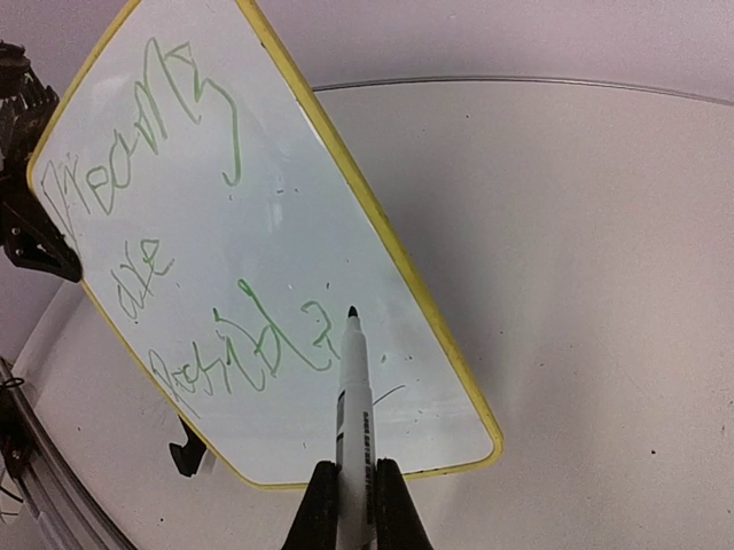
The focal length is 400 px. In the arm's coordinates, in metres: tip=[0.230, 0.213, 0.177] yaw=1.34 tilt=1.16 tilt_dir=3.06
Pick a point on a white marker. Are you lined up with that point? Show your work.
White marker: pixel (353, 395)
Going straight down, the gripper lands at: (367, 474)
Error right in the image ≈ -0.002 m
Error up in the image ≈ 0.021 m
Image right, in the arm's axes = (cos(yaw), sin(yaw)) = (cos(1.34), sin(1.34)) = (0.229, 0.973)
Image up, in the arm's axes = (-sin(yaw), cos(yaw)) = (-0.973, 0.229)
Move = error right × image right + error up × image up = -0.002 × (0.229, 0.973) + 0.021 × (-0.973, 0.229) = (-0.021, 0.003) m
Goal = tip + move = (0.230, 0.213) + (-0.021, 0.003) = (0.209, 0.216) m
Distance to move = √((-0.021)² + 0.003²) = 0.021 m
Lined up (within 0.02 m)? 0.021 ≥ 0.02, so no
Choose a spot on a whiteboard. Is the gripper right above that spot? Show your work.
Whiteboard: pixel (288, 185)
Going straight down, the gripper lands at: (367, 474)
Error right in the image ≈ -0.027 m
Error up in the image ≈ 0.112 m
Image right, in the arm's axes = (cos(yaw), sin(yaw)) = (cos(1.34), sin(1.34)) = (0.229, 0.973)
Image up, in the arm's axes = (-sin(yaw), cos(yaw)) = (-0.973, 0.229)
Move = error right × image right + error up × image up = -0.027 × (0.229, 0.973) + 0.112 × (-0.973, 0.229) = (-0.115, -0.001) m
Goal = tip + move = (0.230, 0.213) + (-0.115, -0.001) = (0.115, 0.212) m
Distance to move = √((-0.115)² + (-0.001)²) = 0.115 m
Lined up (within 0.02 m)? 0.115 ≥ 0.02, so no
